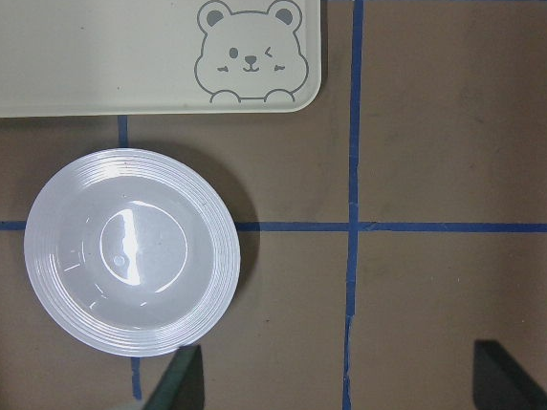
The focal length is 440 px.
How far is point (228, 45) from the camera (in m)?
0.448
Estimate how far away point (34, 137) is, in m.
0.466
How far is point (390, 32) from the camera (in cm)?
44.7
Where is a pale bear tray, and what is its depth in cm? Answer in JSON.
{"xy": [97, 38], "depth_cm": 44.8}
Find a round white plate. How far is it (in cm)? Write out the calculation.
Location: (133, 258)
Opposite edges: (25, 252), (239, 252)
Size in pixels = 239 - 25 = 214 px
True size ≈ 22.2 cm
Distance from the camera = focal length · true size / size in pixels = 440 · 22.2 / 214 = 45.6 cm
